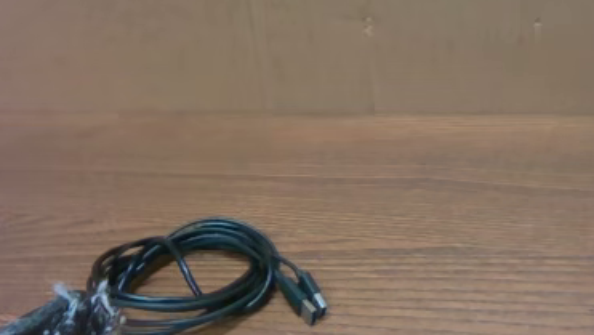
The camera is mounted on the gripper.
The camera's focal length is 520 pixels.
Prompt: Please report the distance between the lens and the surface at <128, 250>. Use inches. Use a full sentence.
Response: From the lens, the surface at <128, 250> is about 18.7 inches away.

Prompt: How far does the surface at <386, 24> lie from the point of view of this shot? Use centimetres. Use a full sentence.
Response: Seen from the camera, the surface at <386, 24> lies at a depth of 59.3 centimetres.

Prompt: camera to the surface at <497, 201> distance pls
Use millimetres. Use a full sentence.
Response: From the lens, the surface at <497, 201> is about 443 millimetres away.

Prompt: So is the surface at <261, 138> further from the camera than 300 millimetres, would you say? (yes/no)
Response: yes

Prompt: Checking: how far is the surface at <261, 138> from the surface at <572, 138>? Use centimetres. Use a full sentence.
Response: Measured in 3D, the distance from the surface at <261, 138> to the surface at <572, 138> is 35.4 centimetres.

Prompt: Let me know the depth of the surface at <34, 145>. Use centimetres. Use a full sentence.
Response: The z-distance from the camera to the surface at <34, 145> is 73.9 centimetres.

